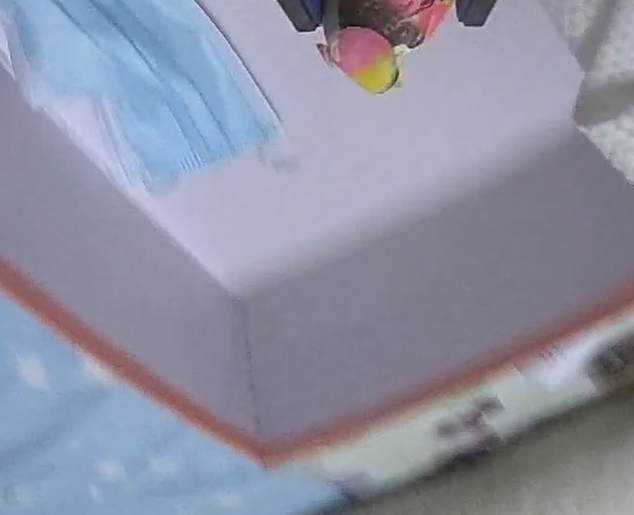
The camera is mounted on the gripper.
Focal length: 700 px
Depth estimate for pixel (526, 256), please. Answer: 36.6 cm
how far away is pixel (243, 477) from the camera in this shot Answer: 62.3 cm
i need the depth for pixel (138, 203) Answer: 37.3 cm
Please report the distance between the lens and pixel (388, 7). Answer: 13.1 cm
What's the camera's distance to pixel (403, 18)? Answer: 13.2 cm
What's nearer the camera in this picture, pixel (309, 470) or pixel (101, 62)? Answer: Pixel (101, 62)
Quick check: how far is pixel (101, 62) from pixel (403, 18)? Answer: 18.6 cm
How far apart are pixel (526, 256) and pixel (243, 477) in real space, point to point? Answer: 37.3 cm
